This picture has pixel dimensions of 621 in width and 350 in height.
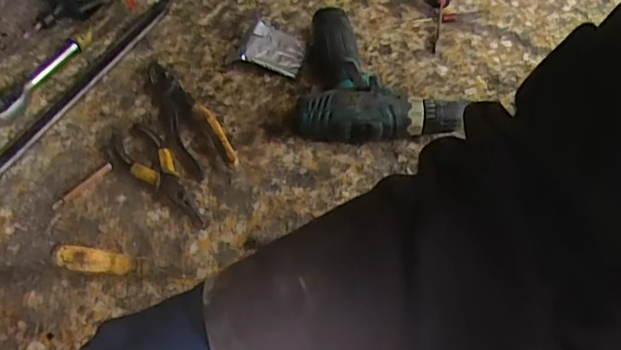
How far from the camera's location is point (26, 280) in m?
0.497

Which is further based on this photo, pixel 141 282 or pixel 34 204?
pixel 34 204

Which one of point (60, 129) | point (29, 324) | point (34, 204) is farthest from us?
point (60, 129)

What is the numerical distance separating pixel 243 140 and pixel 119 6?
29.2 cm

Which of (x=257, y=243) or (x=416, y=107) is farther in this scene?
(x=416, y=107)

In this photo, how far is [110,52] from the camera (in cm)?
69.0

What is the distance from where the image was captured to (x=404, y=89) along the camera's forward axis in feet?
2.180

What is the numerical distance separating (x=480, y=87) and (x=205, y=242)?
40.8cm

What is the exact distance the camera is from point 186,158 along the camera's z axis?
578 millimetres

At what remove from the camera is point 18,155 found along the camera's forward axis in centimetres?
57.5

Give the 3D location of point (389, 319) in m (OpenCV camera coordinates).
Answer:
(0.028, 0.050, 0.176)

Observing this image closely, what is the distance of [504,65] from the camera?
69.6cm

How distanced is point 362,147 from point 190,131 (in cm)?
20.7

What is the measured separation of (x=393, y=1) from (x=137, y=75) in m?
0.402

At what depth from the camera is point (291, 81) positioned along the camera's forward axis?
2.157ft

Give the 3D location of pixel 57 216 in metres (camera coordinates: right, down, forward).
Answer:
(-0.270, 0.044, 0.538)

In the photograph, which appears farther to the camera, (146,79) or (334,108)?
(146,79)

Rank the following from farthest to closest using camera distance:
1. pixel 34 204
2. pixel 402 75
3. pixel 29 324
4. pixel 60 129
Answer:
pixel 402 75
pixel 60 129
pixel 34 204
pixel 29 324

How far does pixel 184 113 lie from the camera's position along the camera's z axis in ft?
1.994

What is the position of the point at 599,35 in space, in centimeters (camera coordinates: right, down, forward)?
(11.3, -5.5, 19.7)

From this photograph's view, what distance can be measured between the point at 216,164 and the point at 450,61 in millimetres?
357

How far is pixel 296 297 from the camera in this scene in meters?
0.178

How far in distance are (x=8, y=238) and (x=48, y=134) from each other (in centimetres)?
13.7
